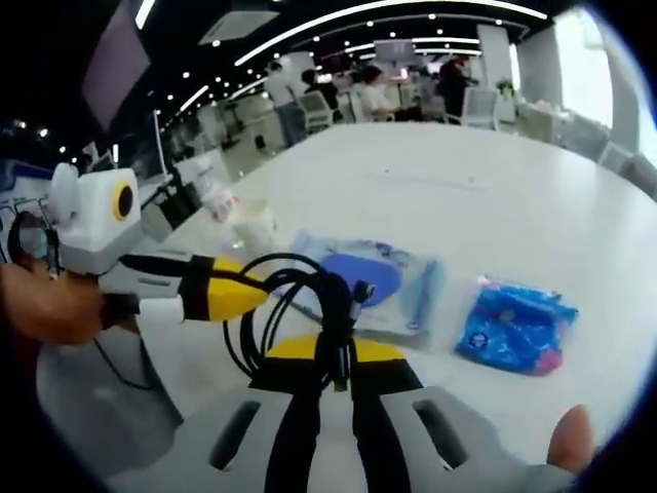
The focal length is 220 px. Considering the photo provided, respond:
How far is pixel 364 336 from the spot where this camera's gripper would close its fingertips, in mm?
96

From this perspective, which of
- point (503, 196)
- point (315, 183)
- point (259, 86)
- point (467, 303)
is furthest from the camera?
point (259, 86)

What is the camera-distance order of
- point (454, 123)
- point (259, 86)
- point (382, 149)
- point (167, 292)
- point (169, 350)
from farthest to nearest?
point (259, 86) > point (454, 123) > point (382, 149) > point (169, 350) > point (167, 292)

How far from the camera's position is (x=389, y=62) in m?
2.250

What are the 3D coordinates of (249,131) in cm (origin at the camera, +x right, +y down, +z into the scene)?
(-197.4, -266.2, 448.5)

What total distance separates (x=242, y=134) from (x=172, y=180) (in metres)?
4.939

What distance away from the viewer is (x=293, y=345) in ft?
0.304

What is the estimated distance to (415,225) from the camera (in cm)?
32.1

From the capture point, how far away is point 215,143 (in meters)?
4.512

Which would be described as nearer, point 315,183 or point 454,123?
point 315,183

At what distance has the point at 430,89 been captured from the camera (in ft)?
6.960

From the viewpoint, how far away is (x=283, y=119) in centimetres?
307.8

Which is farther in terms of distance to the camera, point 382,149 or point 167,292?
point 382,149

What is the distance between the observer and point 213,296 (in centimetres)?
12.6

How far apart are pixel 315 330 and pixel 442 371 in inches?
5.62

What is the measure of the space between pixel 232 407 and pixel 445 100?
8.676 feet

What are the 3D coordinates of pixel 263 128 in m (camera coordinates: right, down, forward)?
(-1.601, -2.648, 4.395)

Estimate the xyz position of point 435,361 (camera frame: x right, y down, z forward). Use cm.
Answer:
(9.9, 11.3, 16.9)

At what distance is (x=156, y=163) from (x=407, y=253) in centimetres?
79.2

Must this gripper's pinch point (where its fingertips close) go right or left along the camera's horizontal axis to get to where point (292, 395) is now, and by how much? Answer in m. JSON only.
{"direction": "left", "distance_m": 0.024}

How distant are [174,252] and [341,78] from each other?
3740mm

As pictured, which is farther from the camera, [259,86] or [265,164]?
[259,86]

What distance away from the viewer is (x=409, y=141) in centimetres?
64.5

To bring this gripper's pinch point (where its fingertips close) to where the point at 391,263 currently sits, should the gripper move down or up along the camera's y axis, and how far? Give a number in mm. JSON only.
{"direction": "up", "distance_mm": 29}

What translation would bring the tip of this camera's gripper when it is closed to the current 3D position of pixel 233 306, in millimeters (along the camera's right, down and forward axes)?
(-79, -11, 8)

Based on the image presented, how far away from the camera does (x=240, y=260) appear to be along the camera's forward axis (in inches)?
14.00

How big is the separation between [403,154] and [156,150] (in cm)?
78.6
